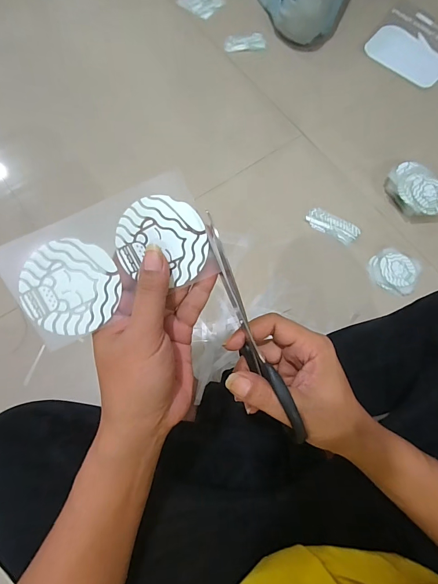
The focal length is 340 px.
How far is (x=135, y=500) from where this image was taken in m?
0.265

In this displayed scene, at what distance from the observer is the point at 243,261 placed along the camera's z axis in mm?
673

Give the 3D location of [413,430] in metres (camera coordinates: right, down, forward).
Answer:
(0.232, 0.165, 0.403)

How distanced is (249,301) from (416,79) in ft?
2.417

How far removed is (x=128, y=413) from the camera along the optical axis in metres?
0.229

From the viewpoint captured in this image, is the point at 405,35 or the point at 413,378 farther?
the point at 405,35

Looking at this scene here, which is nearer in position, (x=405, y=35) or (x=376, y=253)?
(x=376, y=253)

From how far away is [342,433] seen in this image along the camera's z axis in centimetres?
26.9

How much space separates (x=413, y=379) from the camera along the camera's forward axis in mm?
409

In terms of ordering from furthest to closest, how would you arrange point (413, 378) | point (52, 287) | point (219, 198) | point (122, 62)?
1. point (122, 62)
2. point (219, 198)
3. point (413, 378)
4. point (52, 287)

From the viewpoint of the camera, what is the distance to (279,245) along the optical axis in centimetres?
68.3

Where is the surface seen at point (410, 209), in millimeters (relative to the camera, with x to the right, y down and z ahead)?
(389, -168, 692)

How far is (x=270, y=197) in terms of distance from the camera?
0.705m

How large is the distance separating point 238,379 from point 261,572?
216mm

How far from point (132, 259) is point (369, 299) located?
21.20 inches

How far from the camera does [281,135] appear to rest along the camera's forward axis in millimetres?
756

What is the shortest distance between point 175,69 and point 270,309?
0.619 meters

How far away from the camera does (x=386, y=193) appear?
0.736 m

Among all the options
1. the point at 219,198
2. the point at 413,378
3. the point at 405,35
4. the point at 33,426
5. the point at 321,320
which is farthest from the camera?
the point at 405,35

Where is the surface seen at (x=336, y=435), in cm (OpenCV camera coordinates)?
(9.4, 11.5, 27.0)

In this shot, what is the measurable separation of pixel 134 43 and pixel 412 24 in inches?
28.58

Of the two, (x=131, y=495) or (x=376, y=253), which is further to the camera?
(x=376, y=253)

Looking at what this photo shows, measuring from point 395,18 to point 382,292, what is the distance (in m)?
0.779
